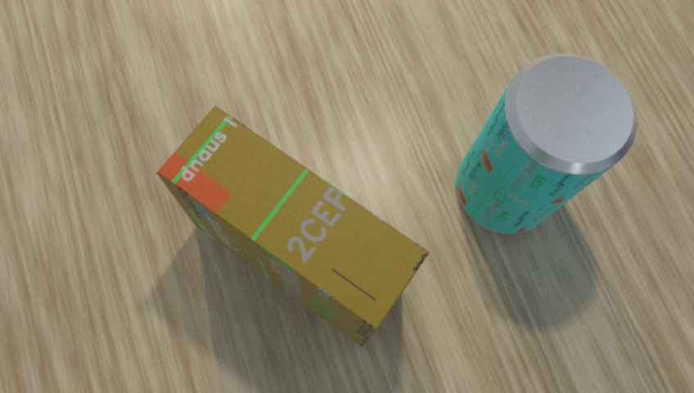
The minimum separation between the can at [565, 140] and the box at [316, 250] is 6.5 cm.
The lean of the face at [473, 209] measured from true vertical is 0°.
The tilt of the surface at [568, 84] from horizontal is 0°.
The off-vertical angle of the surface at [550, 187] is 0°.
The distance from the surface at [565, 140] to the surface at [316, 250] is 13.0 cm.
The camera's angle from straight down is 18°.
